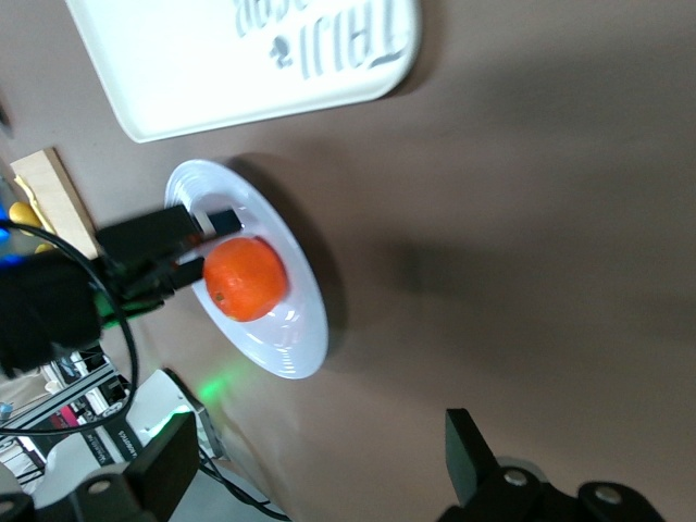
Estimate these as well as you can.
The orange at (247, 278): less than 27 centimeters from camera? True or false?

False.

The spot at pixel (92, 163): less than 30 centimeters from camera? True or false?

False.

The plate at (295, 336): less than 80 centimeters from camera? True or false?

True.

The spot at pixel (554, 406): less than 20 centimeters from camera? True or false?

False.

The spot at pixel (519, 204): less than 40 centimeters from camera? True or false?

True.

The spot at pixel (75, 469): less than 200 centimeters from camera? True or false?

True.

